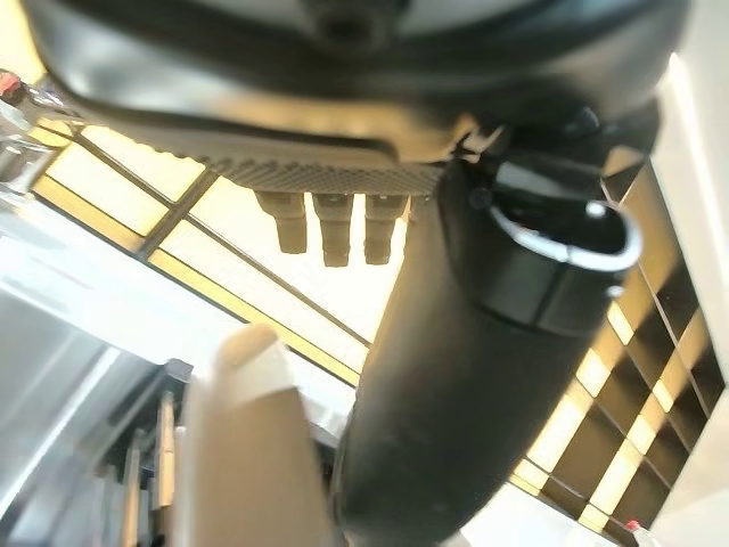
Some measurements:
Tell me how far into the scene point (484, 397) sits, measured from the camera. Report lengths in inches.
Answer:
2.4
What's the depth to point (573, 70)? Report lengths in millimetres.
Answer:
44
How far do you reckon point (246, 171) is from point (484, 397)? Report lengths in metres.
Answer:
0.065
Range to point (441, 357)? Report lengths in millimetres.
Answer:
62
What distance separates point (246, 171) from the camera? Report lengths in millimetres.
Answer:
72
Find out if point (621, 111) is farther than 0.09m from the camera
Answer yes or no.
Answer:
No
